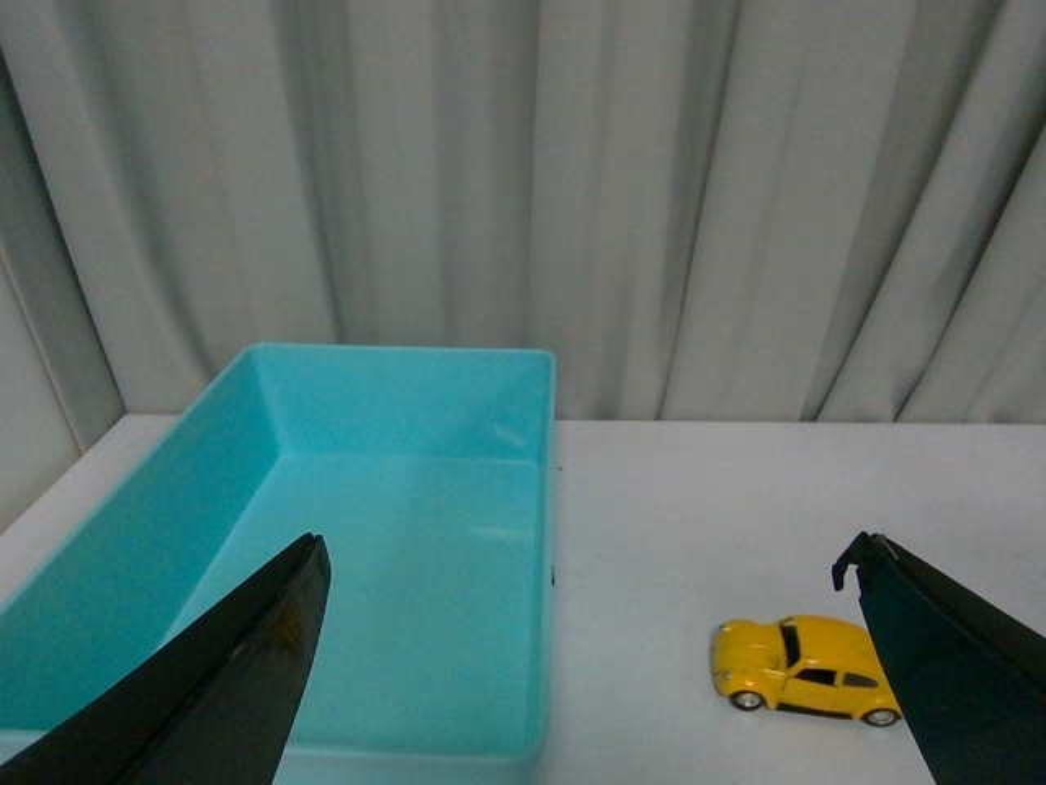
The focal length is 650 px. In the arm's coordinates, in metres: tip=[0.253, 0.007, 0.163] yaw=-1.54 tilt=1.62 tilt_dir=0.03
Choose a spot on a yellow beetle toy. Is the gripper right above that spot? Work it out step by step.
Yellow beetle toy: pixel (804, 666)
Going straight down, the gripper lands: below the picture
Error right in the picture ≈ 0.142 m
Error up in the picture ≈ 0.153 m
Picture right, in the arm's axes = (cos(yaw), sin(yaw)) = (cos(-1.54), sin(-1.54)) = (0.031, -1.000)
Picture up, in the arm's axes = (-sin(yaw), cos(yaw)) = (1.000, 0.031)
Move = error right × picture right + error up × picture up = 0.142 × (0.031, -1.000) + 0.153 × (1.000, 0.031) = (0.157, -0.137) m
New position = tip + move = (0.253, 0.007) + (0.157, -0.137) = (0.410, -0.130) m
Length of the move = √(0.157² + (-0.137)²) = 0.208 m
Lined up (within 0.02 m)? 0.208 ≥ 0.02, so no
